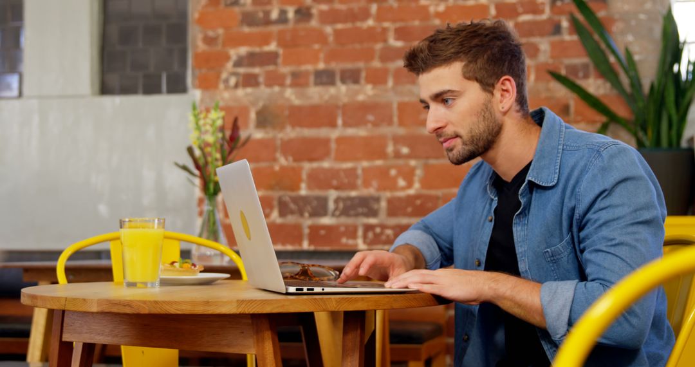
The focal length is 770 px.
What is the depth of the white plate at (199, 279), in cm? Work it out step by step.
Opposite edges: (159, 281), (229, 276)
Physical size ≈ 15.5 cm
Apparent size = √((229 - 159)² + (281 - 276)²) = 70 px
Distance = focal length × physical size / apparent size = 770 × 15.5 / 70 = 170.5 cm
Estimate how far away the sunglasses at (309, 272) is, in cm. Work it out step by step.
Opposite edges: (280, 270), (339, 273)
Physical size ≈ 12.0 cm
Apparent size = √((339 - 280)² + (273 - 270)²) = 59 px
Distance = focal length × physical size / apparent size = 770 × 12.0 / 59 = 156.6 cm
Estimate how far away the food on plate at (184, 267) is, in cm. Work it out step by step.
Opposite edges: (161, 267), (203, 267)
Physical size ≈ 9.5 cm
Apparent size = 203 - 161 = 42 px
Distance = focal length × physical size / apparent size = 770 × 9.5 / 42 = 174.2 cm
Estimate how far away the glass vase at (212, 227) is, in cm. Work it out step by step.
Opposite edges: (205, 198), (217, 265)
Physical size ≈ 24.8 cm
Apparent size = √((217 - 205)² + (265 - 198)²) = 68 px
Distance = focal length × physical size / apparent size = 770 × 24.8 / 68 = 280.8 cm
